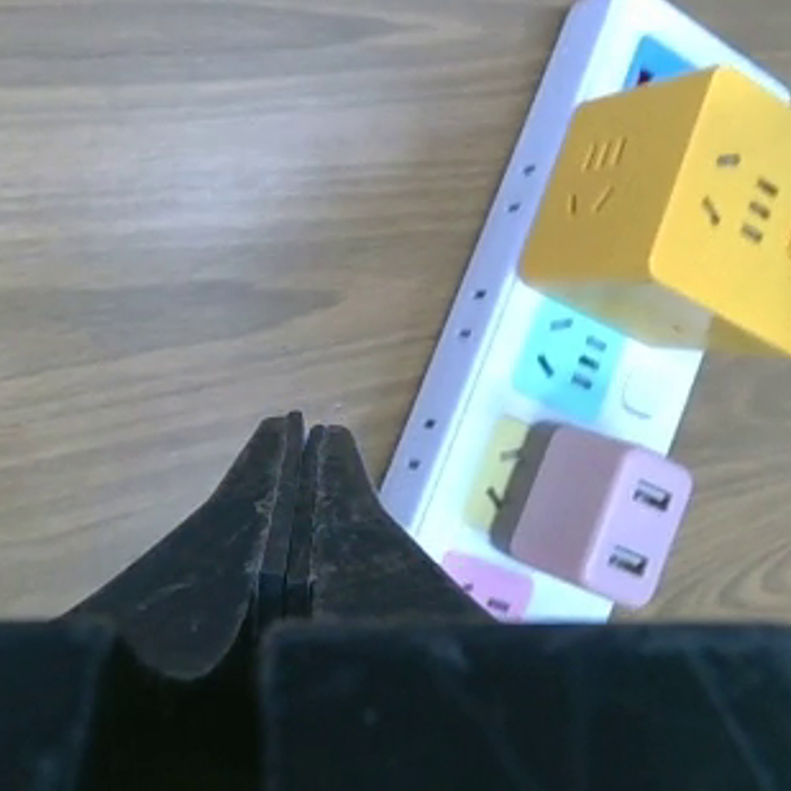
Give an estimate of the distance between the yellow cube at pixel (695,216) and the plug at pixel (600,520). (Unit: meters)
About 0.079 meters.
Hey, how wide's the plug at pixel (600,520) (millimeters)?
About 41 millimeters.
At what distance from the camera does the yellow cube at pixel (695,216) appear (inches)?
About 9.5 inches.
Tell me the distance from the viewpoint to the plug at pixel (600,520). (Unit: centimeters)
About 25.3 centimeters.
